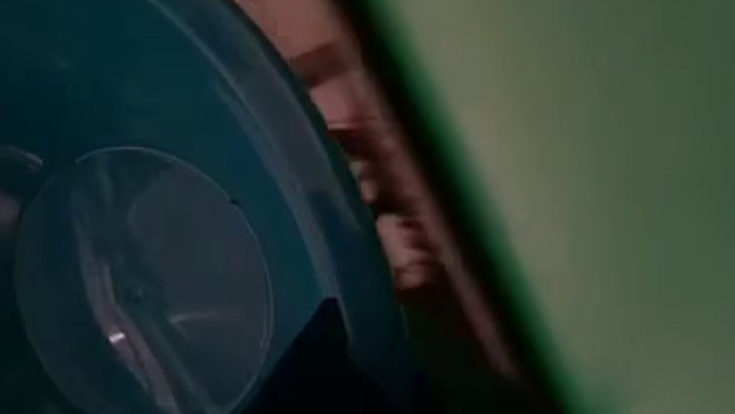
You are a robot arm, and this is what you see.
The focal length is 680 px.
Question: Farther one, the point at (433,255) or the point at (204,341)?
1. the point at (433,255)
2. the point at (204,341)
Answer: 1.

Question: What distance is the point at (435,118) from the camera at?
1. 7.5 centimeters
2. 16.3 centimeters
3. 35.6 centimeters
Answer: 3.

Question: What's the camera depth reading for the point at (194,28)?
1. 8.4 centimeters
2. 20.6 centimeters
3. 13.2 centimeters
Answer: 1.

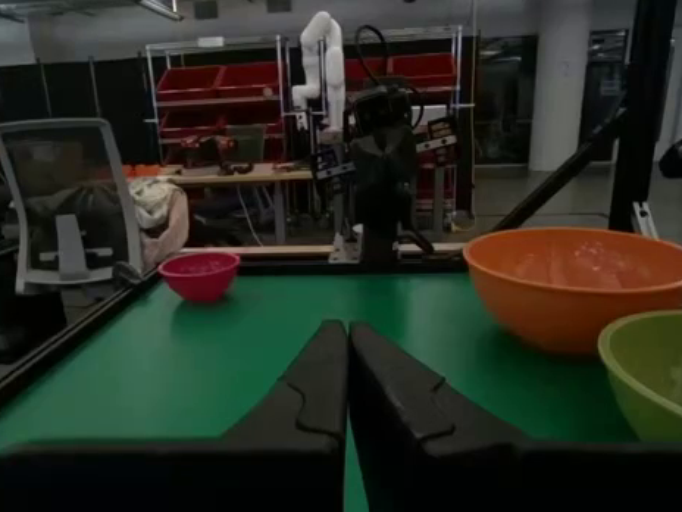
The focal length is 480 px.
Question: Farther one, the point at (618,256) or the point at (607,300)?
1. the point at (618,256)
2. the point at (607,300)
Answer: 1.

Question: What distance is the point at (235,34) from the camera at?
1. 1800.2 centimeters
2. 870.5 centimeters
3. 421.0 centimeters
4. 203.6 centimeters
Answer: 3.

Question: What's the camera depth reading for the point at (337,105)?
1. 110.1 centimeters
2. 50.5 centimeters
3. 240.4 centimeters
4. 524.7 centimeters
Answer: 3.

